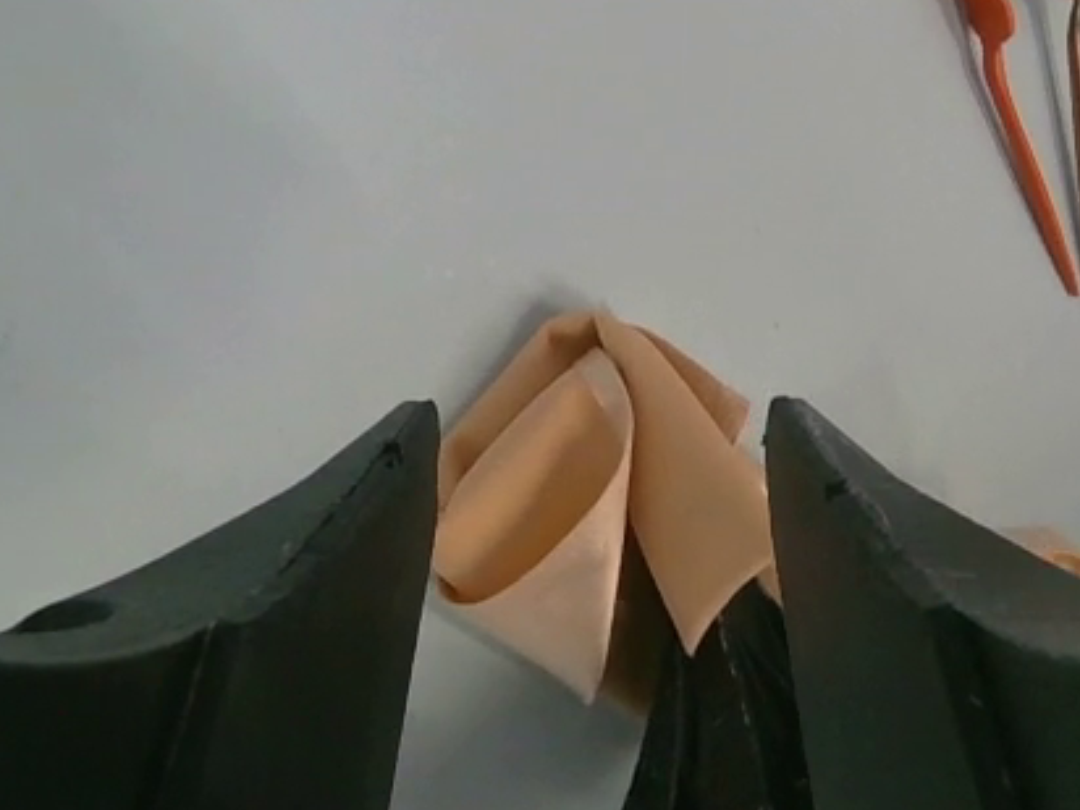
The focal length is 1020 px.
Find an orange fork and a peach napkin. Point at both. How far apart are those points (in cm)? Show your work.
Orange fork: at (984, 6), depth: about 35.2 cm
Peach napkin: at (593, 452), depth: about 25.7 cm
Offset across the image: about 19.4 cm
Depth offset = 35.2 - 25.7 = 9.5 cm
Straight-line distance = sqrt(offset across the image^2 + depth offset^2) = sqrt(19.4^2 + 9.5^2) = 21.6 cm
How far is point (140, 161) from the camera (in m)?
0.219
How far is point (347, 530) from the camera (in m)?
0.099
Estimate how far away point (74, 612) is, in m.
0.076
